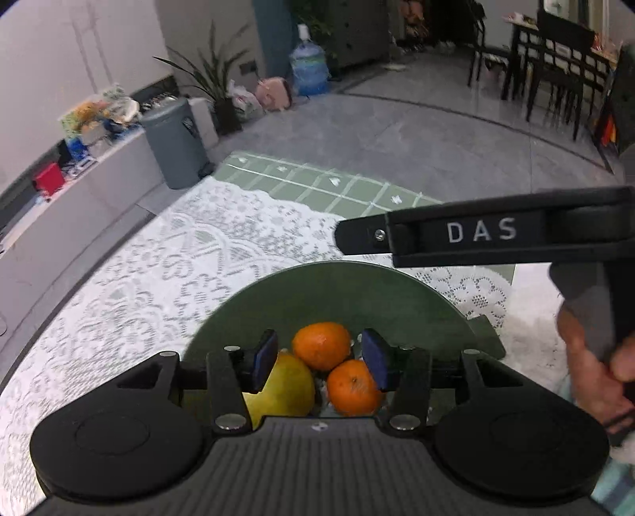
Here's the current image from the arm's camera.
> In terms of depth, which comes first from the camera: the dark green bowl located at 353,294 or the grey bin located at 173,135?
The closer one is the dark green bowl.
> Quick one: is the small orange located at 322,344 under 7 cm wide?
Yes
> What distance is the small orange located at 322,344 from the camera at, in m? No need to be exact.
Maybe 0.21 m.
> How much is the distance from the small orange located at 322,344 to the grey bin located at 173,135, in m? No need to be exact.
My estimate is 1.29 m.
